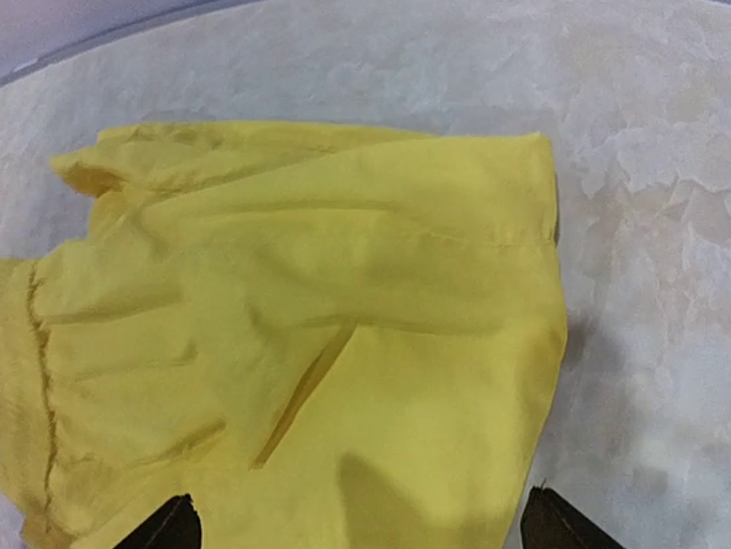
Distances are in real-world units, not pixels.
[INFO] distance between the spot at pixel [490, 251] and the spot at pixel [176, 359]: 13 centimeters.
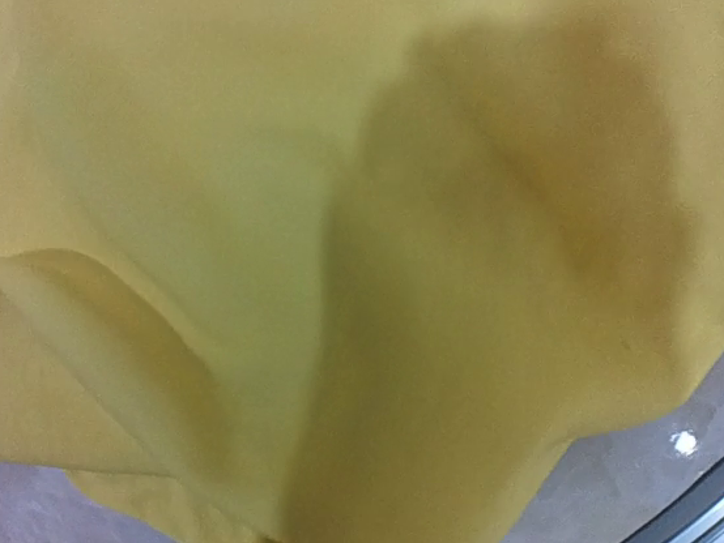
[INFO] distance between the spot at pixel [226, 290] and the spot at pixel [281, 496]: 5 centimeters.
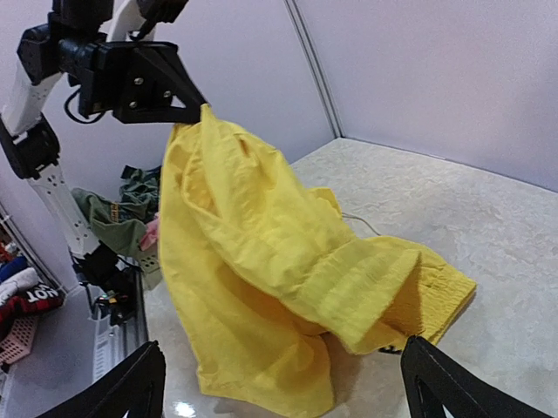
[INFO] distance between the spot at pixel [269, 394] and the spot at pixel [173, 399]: 20 centimeters.
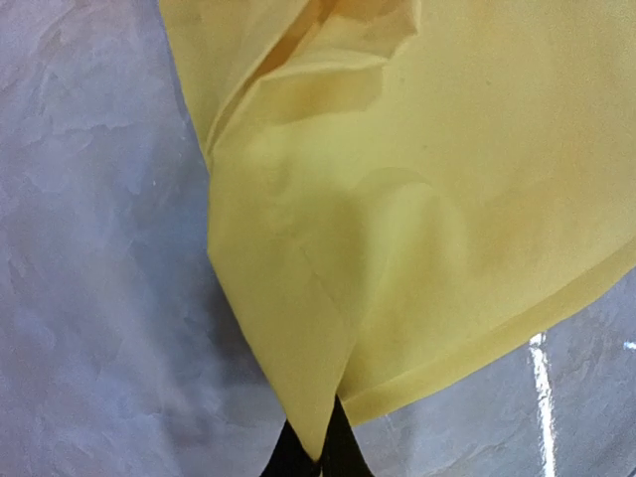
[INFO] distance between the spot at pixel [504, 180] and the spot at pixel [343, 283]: 8 centimeters.
